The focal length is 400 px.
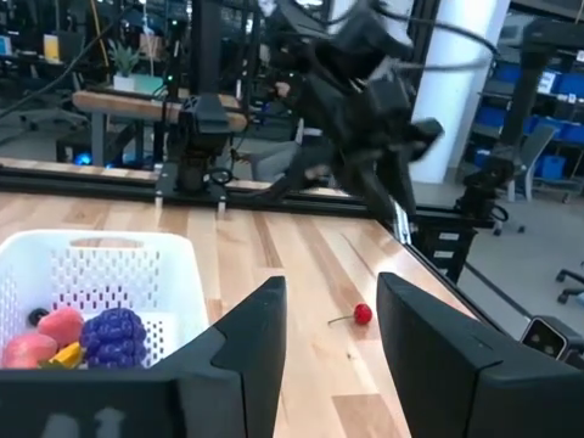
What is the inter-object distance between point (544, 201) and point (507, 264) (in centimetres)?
270.8

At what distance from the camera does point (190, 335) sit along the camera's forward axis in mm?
314

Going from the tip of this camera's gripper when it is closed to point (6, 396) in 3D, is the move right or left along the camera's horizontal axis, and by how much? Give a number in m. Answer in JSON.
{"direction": "left", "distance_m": 0.037}

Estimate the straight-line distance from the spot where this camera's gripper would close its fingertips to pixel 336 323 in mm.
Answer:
375

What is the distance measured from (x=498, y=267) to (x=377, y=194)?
3367mm

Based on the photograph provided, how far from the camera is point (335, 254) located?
2.140 ft

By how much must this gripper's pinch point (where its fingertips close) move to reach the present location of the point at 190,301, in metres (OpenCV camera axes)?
(-0.098, 0.050, 0.228)

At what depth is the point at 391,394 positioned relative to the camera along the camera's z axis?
368 millimetres

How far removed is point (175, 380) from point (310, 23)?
1.742 feet

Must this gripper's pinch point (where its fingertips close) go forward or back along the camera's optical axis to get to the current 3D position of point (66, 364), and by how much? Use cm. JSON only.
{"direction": "forward", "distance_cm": 19.7}

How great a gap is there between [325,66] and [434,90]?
4689 millimetres

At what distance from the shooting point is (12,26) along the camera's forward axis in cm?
391.5

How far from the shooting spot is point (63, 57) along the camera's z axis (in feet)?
13.005

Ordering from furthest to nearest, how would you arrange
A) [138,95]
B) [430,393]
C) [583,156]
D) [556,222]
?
1. [583,156]
2. [556,222]
3. [138,95]
4. [430,393]

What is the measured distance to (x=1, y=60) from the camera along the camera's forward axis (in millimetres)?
3969

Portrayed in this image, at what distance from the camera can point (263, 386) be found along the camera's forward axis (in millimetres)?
72

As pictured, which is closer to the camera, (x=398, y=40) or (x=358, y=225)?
(x=398, y=40)

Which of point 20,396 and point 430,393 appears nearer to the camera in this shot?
point 20,396

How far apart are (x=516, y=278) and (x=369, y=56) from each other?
3.299 meters

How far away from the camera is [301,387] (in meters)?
0.359

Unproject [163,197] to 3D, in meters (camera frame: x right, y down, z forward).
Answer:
(-0.235, -0.039, 0.721)

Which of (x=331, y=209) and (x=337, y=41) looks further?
(x=331, y=209)

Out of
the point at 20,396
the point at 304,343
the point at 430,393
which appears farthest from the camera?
the point at 304,343

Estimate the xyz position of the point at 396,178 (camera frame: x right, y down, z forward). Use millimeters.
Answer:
(119, -46, 449)

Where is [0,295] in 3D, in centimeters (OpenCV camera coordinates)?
(-23.3, 6.1, 31.2)

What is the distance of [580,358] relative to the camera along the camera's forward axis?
39.5 centimetres

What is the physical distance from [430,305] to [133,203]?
0.705m
